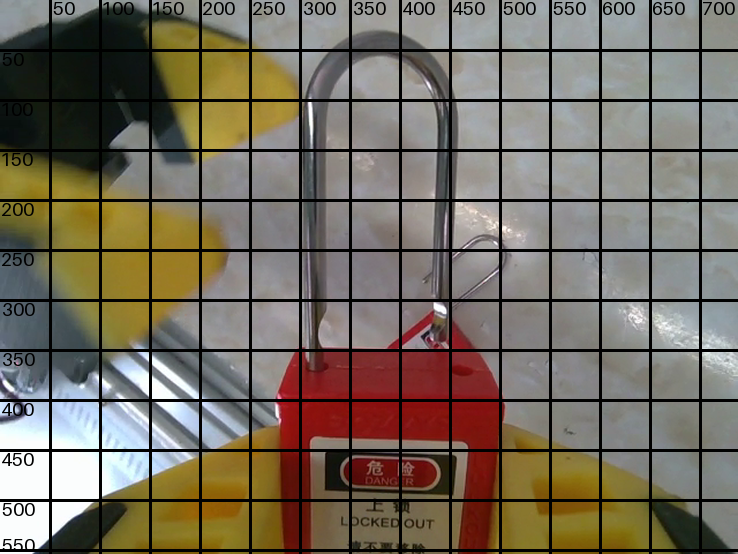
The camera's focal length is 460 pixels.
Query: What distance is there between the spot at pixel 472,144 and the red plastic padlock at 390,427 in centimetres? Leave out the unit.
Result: 25.8
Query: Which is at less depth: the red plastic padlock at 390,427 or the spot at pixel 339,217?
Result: red plastic padlock at 390,427
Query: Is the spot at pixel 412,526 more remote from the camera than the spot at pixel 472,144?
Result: No.
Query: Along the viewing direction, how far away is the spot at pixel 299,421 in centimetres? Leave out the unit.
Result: 7.6
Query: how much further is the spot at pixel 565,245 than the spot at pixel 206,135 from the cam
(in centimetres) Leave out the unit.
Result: 8.0
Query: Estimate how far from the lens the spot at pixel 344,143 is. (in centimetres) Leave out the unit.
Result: 33.0
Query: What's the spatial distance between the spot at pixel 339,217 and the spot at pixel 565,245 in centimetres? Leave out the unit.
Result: 15.6
